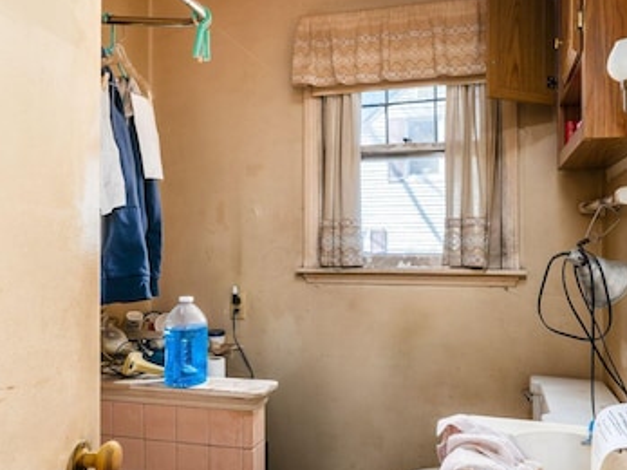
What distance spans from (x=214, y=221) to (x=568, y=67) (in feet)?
5.36

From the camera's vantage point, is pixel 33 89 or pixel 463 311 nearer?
pixel 33 89

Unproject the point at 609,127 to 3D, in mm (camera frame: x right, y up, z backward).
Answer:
(755, 273, -1254)

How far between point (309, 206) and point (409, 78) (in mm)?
692

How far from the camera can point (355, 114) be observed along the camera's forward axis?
2311mm

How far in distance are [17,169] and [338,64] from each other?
1.81 m

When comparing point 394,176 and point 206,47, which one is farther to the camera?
point 394,176

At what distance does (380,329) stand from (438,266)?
369 millimetres

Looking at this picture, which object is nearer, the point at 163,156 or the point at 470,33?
the point at 470,33

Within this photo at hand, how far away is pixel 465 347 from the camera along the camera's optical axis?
209 cm

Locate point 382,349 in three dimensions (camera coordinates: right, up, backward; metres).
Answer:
(0.31, -0.50, -2.20)

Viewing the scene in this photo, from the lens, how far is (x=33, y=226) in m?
0.67

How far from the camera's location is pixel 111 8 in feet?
8.09

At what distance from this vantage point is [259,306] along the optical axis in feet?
7.89

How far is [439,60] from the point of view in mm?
2121

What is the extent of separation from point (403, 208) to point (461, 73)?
0.60 meters

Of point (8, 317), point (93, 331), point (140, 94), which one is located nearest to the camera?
point (8, 317)

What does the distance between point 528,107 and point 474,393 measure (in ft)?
3.93

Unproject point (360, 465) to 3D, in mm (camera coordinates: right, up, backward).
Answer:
(212, -1003, -2203)

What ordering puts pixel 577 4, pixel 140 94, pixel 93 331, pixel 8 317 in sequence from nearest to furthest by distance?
1. pixel 8 317
2. pixel 93 331
3. pixel 577 4
4. pixel 140 94

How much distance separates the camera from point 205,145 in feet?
8.35

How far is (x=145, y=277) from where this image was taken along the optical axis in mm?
1741

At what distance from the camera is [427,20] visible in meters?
2.16
